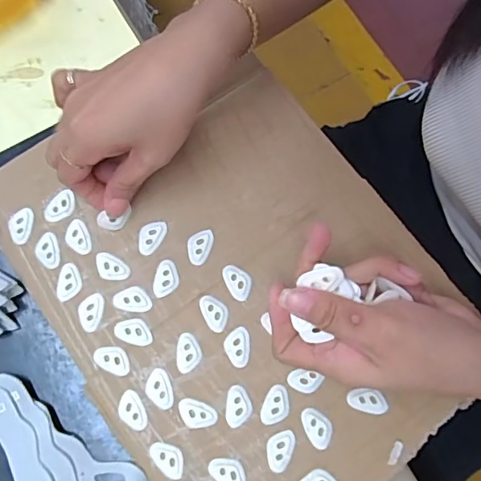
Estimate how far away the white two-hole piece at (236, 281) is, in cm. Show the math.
Edges: (227, 265), (246, 300)
Real size ≈ 2.7 cm
Size in pixels = √((246 − 227)² + (300 − 265)²) = 40 px
Focal length ≈ 500 px
Depth = focal length × real size / size in pixels = 500 × 2.7 / 40 = 33.8 cm
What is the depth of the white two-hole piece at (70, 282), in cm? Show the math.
Edges: (67, 263), (67, 300)
Real size ≈ 2.6 cm
Size in pixels = 300 − 263 = 37 px
Depth = focal length × real size / size in pixels = 500 × 2.6 / 37 = 35.1 cm
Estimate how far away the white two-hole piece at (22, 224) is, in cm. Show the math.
Edges: (24, 207), (17, 244)
Real size ≈ 2.6 cm
Size in pixels = √((24 − 17)² + (244 − 207)²) = 38 px
Depth = focal length × real size / size in pixels = 500 × 2.6 / 38 = 34.2 cm
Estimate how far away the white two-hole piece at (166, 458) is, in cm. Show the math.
Edges: (151, 445), (181, 477)
Real size ≈ 2.8 cm
Size in pixels = √((181 − 151)² + (477 − 445)²) = 44 px
Depth = focal length × real size / size in pixels = 500 × 2.8 / 44 = 31.8 cm
